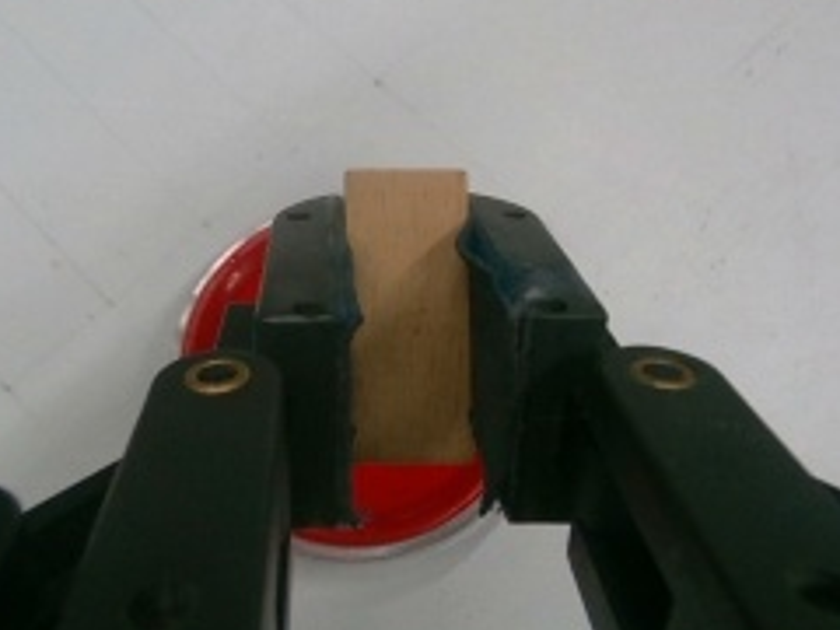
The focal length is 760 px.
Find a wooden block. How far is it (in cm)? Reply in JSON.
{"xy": [404, 204], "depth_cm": 10.2}
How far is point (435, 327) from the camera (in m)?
0.102
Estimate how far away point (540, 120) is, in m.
0.200
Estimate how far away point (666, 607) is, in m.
0.070
